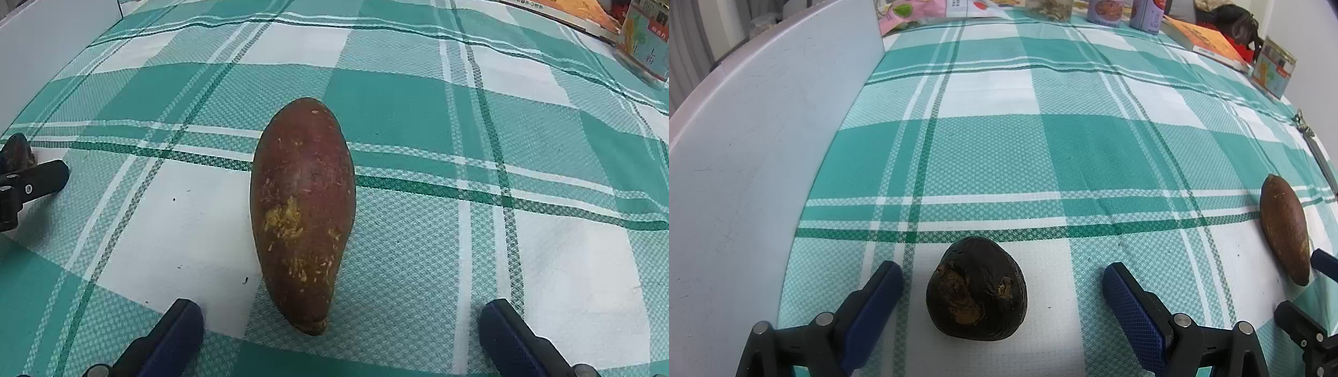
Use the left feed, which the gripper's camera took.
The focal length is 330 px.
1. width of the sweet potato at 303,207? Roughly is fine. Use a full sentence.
The width of the sweet potato at 303,207 is 0.04 m.
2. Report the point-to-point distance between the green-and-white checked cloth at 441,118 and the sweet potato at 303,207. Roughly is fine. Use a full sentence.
A string stretched from the green-and-white checked cloth at 441,118 to the sweet potato at 303,207 would measure 0.11 m.
